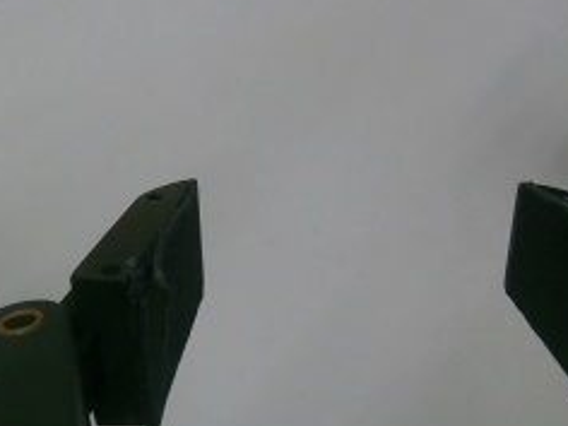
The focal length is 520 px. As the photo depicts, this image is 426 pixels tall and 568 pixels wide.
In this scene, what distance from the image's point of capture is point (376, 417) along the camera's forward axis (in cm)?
23.0

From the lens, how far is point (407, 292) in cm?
26.5

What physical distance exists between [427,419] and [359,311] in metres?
0.057

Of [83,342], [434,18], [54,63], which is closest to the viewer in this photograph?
[83,342]

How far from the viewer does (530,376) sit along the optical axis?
0.843 ft

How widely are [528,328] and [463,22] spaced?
0.240 metres

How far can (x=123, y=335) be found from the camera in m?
0.072

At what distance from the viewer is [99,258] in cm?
7.6

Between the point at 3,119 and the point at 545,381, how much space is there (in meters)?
0.301

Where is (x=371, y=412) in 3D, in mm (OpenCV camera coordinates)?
(39, 89, 230)

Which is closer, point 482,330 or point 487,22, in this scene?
point 482,330

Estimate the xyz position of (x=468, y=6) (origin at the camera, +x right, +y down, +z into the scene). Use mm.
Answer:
(146, -164, 406)

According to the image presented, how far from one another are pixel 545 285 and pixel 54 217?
214mm

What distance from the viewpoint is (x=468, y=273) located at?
28.0 centimetres

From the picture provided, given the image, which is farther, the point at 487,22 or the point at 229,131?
the point at 487,22

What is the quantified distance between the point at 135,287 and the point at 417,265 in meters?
0.222

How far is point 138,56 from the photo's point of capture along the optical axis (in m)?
0.301

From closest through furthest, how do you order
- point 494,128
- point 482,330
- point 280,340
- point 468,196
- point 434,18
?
point 280,340, point 482,330, point 468,196, point 494,128, point 434,18

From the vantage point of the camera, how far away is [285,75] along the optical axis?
321mm

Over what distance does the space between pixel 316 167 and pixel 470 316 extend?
11.4cm

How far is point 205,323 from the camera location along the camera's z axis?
234mm

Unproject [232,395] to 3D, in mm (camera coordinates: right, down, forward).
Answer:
(-22, 77, 221)

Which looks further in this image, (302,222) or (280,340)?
(302,222)
